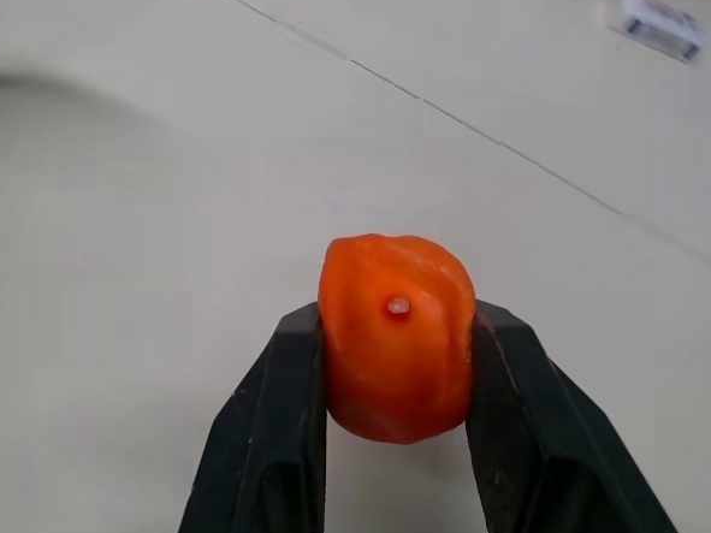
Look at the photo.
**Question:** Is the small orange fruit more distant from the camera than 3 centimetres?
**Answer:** yes

